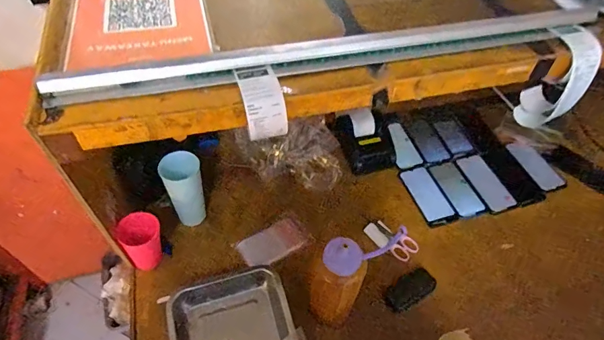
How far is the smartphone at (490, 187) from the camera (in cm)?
95.1
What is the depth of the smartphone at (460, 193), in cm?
93.4
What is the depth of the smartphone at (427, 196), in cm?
92.0
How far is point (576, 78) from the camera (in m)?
0.668
